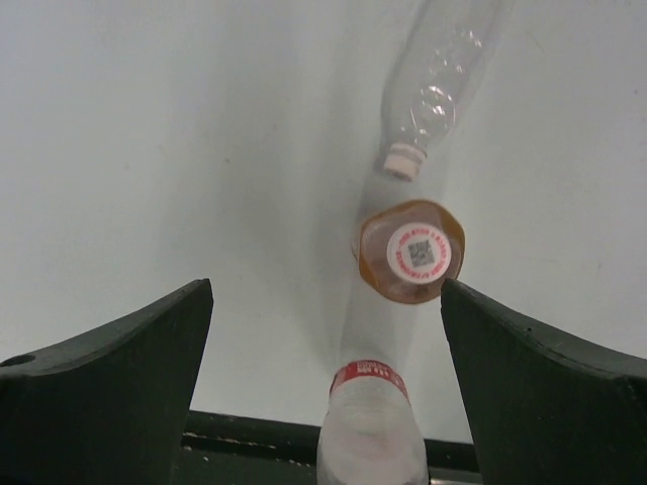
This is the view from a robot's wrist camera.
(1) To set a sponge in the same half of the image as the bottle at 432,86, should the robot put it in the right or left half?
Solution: right
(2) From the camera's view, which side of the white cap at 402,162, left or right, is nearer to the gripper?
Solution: left
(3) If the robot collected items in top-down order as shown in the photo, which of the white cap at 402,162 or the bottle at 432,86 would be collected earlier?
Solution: the bottle
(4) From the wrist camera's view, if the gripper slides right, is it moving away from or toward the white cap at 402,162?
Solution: toward
